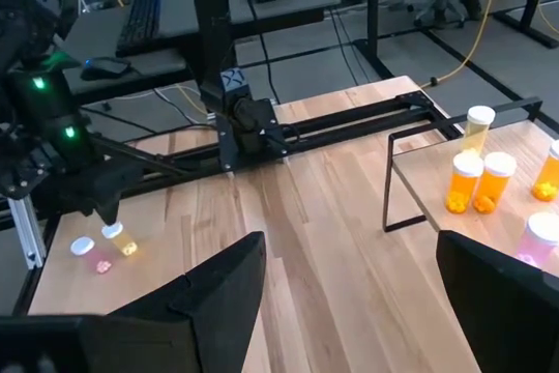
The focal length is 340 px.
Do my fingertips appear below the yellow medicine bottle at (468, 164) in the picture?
yes
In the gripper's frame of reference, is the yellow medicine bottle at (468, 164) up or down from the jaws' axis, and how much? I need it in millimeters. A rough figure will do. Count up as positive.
-32
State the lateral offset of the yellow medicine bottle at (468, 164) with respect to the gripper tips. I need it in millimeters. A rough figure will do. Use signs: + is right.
118
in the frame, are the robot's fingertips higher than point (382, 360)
yes
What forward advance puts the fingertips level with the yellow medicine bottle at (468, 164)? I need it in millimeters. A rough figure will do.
195
